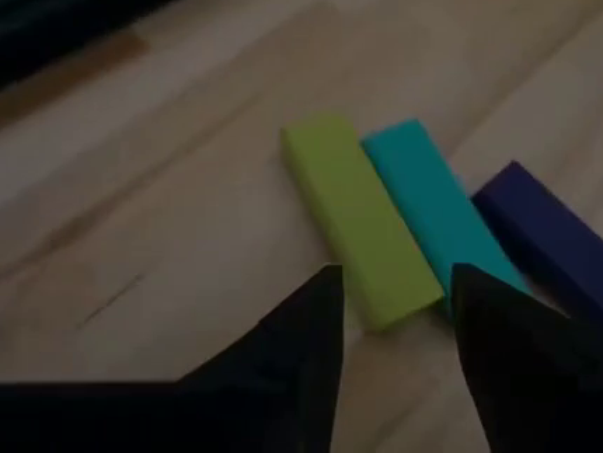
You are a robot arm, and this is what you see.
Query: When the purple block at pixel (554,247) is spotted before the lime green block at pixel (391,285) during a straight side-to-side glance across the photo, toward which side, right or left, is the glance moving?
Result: Left.
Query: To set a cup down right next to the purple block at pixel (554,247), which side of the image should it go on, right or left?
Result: Right.
